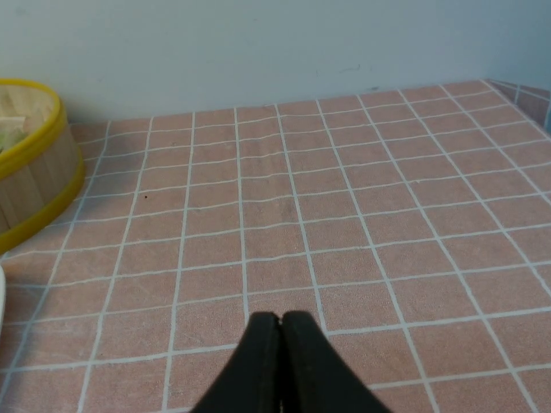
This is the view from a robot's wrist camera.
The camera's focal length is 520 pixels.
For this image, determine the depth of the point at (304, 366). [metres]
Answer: 0.089
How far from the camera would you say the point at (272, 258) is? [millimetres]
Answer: 375
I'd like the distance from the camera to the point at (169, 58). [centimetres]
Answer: 57.5
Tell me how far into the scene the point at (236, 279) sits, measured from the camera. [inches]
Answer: 14.2
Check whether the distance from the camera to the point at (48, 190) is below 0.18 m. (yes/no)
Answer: No.
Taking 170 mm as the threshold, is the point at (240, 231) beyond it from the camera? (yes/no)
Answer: Yes.
